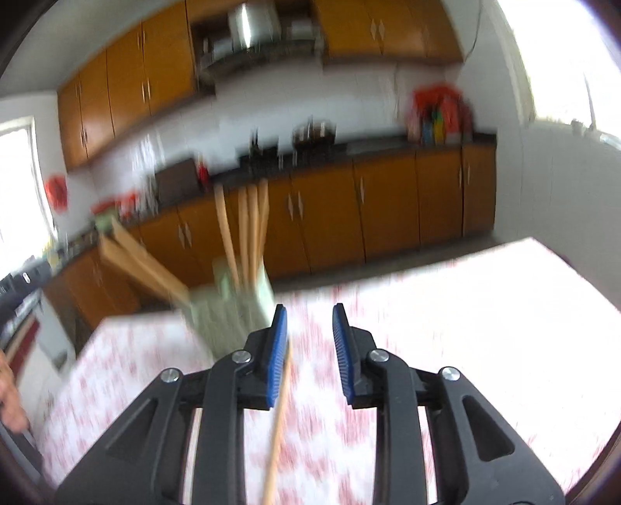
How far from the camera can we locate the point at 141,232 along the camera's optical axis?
1.390 m

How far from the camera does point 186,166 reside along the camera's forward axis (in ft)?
5.591

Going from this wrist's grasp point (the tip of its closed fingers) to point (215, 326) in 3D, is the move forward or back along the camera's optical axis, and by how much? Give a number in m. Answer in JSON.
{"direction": "forward", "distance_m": 0.157}

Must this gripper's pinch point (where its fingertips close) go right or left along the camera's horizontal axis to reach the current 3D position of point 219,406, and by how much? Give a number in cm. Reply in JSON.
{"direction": "left", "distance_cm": 2.7}

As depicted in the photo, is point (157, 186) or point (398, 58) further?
point (157, 186)

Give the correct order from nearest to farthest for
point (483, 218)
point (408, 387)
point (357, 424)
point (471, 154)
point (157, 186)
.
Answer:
1. point (408, 387)
2. point (357, 424)
3. point (471, 154)
4. point (483, 218)
5. point (157, 186)

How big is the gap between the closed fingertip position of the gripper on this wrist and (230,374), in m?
0.067

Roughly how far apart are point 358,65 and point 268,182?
1295 millimetres

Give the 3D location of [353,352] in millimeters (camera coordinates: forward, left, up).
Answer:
(82, -16, -37)

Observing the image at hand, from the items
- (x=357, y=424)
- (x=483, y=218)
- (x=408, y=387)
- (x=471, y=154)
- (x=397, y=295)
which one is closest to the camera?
(x=408, y=387)

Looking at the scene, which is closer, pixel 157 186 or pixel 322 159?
pixel 322 159

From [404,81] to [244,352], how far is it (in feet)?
7.322

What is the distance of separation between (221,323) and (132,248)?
0.481 ft

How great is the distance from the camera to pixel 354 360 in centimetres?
7.8

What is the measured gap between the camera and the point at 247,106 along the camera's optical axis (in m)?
1.587

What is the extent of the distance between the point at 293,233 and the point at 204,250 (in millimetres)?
606

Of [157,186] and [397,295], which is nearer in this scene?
[397,295]

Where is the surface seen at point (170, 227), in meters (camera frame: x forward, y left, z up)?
(1.393, 0.929, 0.175)

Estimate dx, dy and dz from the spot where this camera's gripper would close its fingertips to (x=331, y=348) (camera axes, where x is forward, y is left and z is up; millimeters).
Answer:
(216, -33, -109)

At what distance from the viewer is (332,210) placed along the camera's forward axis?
4.665 ft

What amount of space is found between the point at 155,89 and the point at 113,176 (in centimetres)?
113.0

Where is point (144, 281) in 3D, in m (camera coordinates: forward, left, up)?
(0.234, 0.197, -0.033)

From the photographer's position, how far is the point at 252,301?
263 millimetres

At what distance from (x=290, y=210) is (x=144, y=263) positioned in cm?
120.9

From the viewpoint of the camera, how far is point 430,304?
378 millimetres

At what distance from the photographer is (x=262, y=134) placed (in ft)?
5.561

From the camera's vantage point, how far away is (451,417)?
47 millimetres
